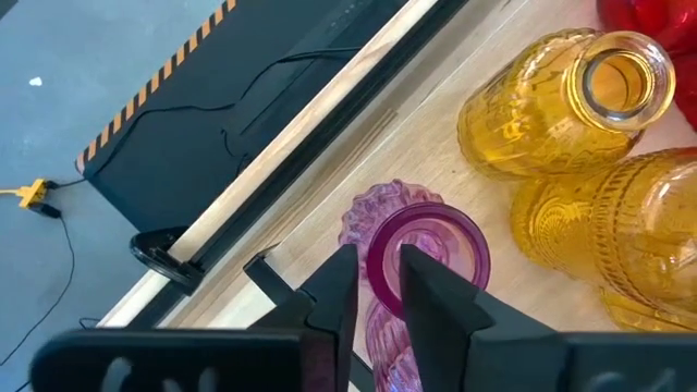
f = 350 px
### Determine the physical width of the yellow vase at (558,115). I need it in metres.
0.06m.

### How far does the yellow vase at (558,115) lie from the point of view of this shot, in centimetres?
14cm.

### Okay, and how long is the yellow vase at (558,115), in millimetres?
97mm.

